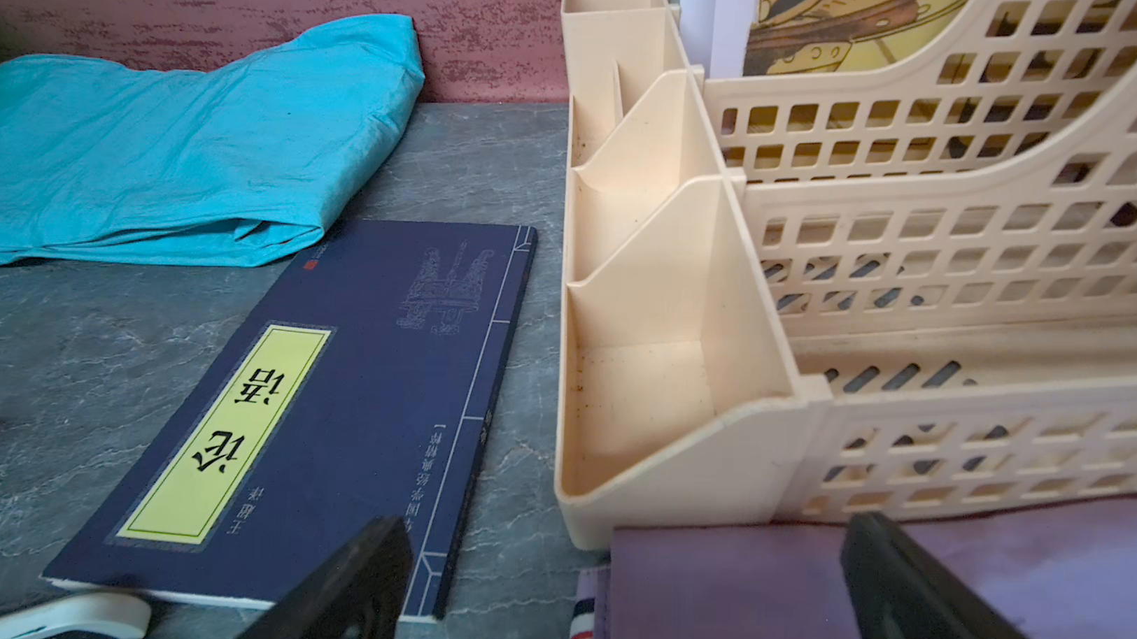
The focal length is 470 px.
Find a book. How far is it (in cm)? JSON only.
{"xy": [330, 426], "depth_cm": 20.7}
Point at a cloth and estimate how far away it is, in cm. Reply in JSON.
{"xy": [111, 163], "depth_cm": 32.3}
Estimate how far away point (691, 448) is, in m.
0.125
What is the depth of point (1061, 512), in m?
0.152
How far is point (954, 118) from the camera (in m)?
0.249
